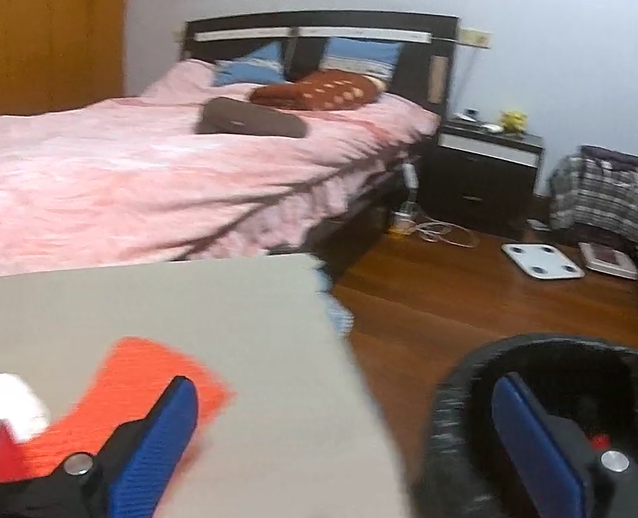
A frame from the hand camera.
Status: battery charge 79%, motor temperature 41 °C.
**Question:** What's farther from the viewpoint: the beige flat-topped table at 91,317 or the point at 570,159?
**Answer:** It's the point at 570,159.

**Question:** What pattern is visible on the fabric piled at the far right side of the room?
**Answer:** A plaid pattern

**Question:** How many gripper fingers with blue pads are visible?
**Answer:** Two

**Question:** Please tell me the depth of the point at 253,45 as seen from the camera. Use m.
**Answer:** The depth is 2.35 meters.

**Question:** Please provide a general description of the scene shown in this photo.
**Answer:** The photo shows a bedroom with a wooden floor, a bed with pink bedding, and a dark bedside cabinet against a pale wall. In the foreground, an orange cloth lies on a light-coloured tabletop, with a dark bin-like container to the right. Two blue-padded gripper fingers extend into the view from the bottom.

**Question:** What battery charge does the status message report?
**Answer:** 79%

